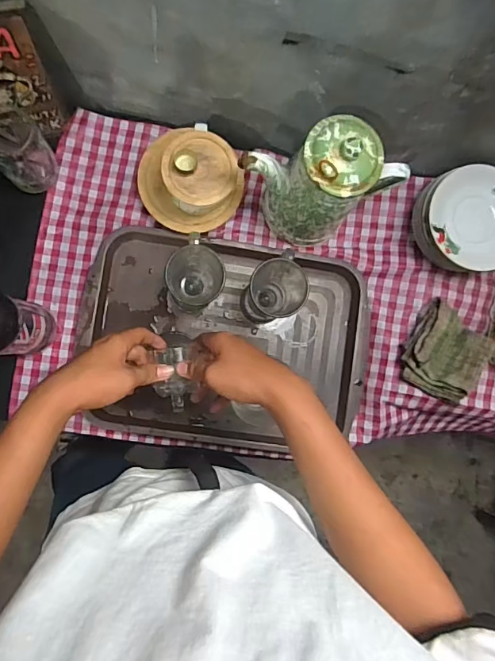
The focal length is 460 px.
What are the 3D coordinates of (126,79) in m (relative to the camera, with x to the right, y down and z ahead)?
(-0.170, -0.349, 0.621)

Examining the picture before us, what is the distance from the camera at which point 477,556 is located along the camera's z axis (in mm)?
1574

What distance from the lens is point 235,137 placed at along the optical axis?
70.7 centimetres

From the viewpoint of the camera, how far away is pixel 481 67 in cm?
50.1

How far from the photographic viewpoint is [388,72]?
532mm

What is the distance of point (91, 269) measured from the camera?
2.208 ft

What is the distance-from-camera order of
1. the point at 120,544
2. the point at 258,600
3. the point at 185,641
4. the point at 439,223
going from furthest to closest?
the point at 439,223, the point at 120,544, the point at 258,600, the point at 185,641

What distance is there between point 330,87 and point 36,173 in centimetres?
43.6

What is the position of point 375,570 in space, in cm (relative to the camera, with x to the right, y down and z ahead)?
(10.1, 19.0, 37.2)

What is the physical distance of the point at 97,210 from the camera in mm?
693

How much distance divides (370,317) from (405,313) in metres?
0.054

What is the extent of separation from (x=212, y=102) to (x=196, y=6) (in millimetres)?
180

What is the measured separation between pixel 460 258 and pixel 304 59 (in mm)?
340

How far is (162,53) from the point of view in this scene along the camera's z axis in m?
0.561

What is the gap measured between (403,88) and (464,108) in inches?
3.45

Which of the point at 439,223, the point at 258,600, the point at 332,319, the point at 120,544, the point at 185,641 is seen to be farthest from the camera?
the point at 332,319

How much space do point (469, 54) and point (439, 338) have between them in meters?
0.366

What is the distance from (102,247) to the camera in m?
0.678

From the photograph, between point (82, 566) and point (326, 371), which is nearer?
point (82, 566)

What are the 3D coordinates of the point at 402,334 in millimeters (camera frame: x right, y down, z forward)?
(238, 6, 725)

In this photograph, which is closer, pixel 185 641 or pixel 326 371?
pixel 185 641

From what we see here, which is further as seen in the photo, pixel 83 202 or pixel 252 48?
pixel 83 202

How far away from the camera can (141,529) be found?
37.4 centimetres
